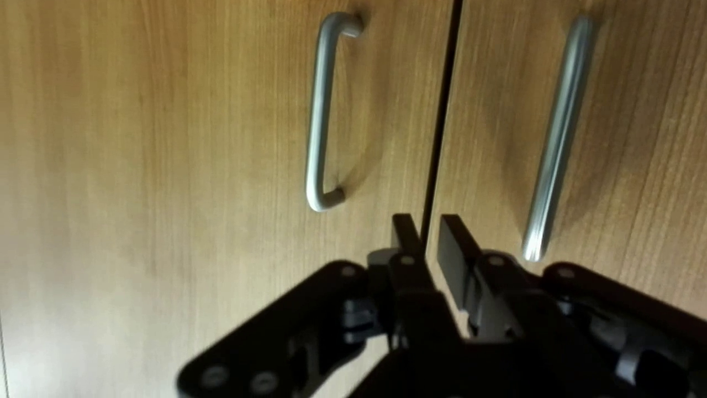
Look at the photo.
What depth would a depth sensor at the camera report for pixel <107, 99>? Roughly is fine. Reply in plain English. I'd estimate 30 cm.
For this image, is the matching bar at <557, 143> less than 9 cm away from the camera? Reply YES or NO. NO
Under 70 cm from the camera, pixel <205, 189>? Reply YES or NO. YES
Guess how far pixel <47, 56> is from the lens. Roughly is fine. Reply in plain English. I'd say 32 cm.
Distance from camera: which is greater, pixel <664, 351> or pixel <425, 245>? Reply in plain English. I'd go with pixel <425, 245>.
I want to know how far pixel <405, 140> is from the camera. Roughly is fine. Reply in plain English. Roughly 22 cm from the viewpoint.
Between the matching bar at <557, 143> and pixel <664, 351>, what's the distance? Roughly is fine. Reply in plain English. Roughly 9 cm.
